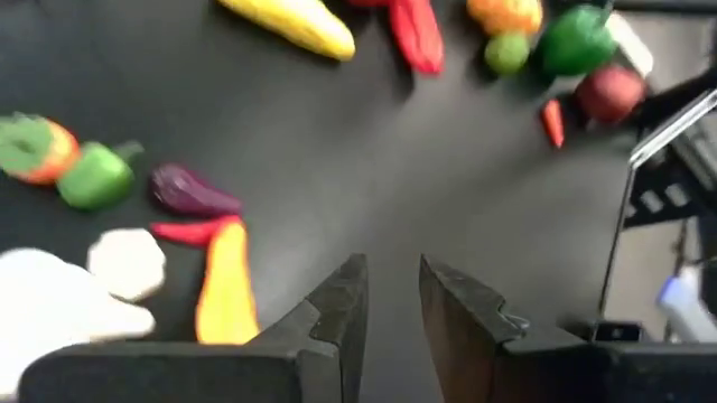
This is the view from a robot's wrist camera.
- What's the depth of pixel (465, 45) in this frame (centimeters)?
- 42.2 cm
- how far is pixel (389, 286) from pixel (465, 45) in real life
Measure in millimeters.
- 301 mm
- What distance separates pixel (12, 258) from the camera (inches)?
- 6.6 in
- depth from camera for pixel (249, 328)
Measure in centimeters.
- 20.6 cm
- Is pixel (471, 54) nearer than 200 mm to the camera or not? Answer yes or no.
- No
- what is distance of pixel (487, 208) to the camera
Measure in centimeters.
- 36.9 cm
